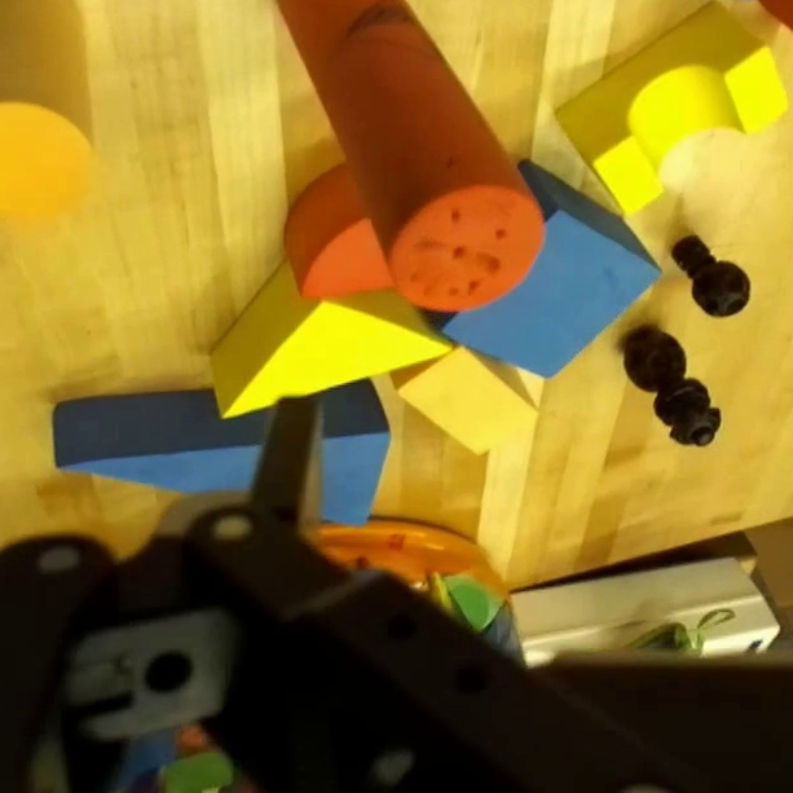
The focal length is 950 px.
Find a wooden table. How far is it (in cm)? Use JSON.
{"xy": [175, 119], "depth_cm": 34.1}
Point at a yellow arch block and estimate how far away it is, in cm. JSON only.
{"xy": [616, 93], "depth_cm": 37.5}
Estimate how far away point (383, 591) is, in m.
0.094
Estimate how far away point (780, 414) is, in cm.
60.7
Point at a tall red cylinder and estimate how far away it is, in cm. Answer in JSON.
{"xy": [409, 119], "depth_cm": 22.3}
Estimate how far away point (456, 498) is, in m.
0.564
